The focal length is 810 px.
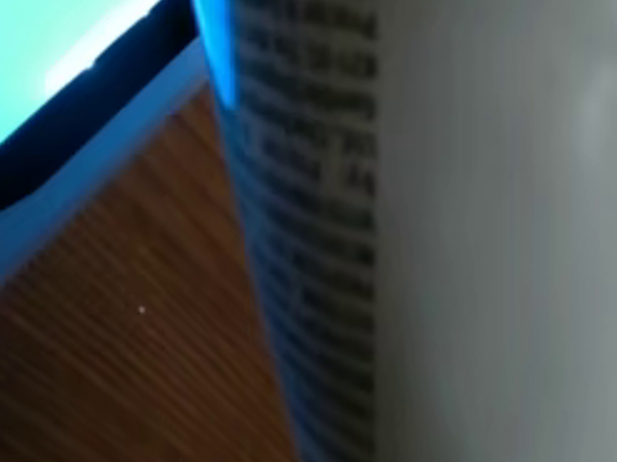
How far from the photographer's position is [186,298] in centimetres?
20.7

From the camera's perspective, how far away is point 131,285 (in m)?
0.194

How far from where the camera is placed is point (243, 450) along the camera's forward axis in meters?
0.224

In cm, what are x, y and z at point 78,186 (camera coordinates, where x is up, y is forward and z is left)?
(0.6, 10.2, 2.6)

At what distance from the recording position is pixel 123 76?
0.337 feet

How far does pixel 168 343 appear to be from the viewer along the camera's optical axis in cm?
20.3

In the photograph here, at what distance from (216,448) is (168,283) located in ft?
0.147

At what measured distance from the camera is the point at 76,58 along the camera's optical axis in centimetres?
9.9

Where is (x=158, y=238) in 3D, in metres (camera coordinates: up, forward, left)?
(-0.001, 0.199, 0.033)

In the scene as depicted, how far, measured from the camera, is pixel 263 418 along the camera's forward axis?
23.0 cm

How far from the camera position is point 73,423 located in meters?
0.184

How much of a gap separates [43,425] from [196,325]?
0.042 metres

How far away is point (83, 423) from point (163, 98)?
10.0 centimetres

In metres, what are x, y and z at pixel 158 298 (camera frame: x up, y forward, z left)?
(-0.015, 0.200, 0.033)

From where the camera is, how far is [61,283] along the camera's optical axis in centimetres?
18.0
